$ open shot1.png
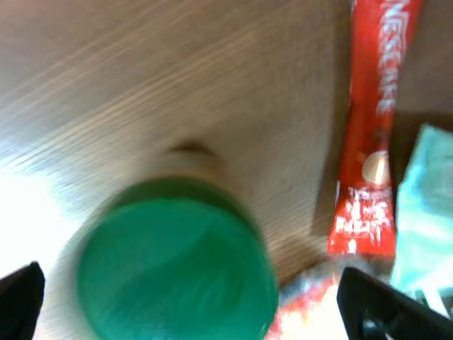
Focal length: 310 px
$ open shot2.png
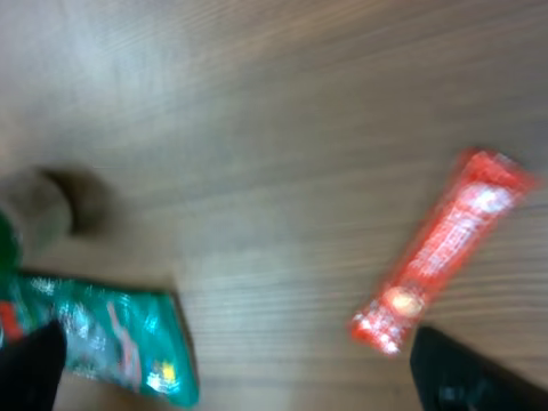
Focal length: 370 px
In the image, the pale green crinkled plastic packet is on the left.
